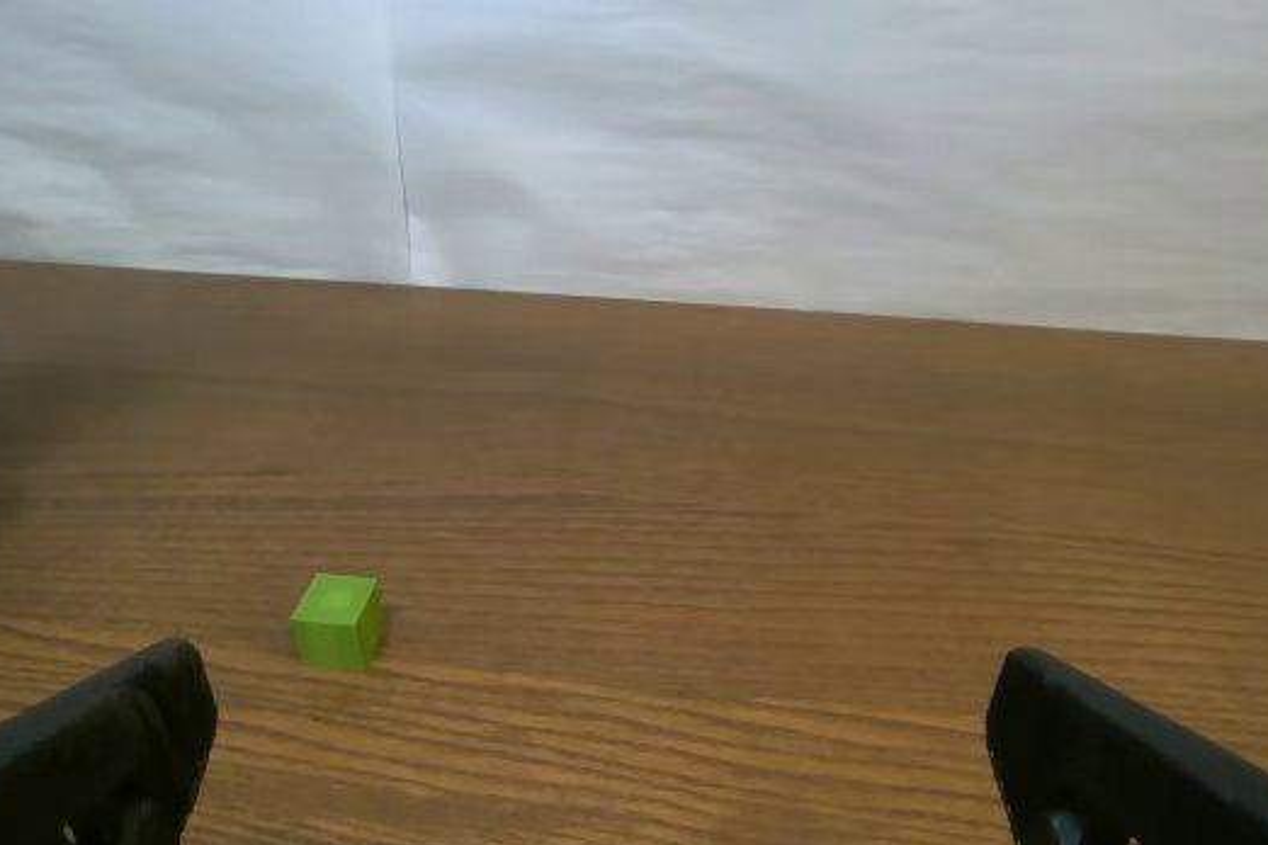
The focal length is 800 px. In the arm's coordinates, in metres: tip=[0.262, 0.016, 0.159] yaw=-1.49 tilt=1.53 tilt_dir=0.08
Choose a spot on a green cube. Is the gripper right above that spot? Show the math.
Green cube: pixel (338, 617)
Where the gripper would land: below the image
Error right in the image ~ -0.100 m
Error up in the image ~ 0.160 m
Image right, in the arm's axes = (cos(yaw), sin(yaw)) = (cos(-1.49), sin(-1.49)) = (0.081, -0.997)
Image up, in the arm's axes = (-sin(yaw), cos(yaw)) = (0.997, 0.081)
Move = error right * image right + error up * image up = -0.100 * (0.081, -0.997) + 0.160 * (0.997, 0.081) = (0.151, 0.113) m
Target = tip + move = (0.262, 0.016) + (0.151, 0.113) = (0.413, 0.129) m
Length of the move = sqrt(0.151**2 + 0.113**2) = 0.189 m
Lined up (within 0.02 m)? 0.189 >= 0.02, so no
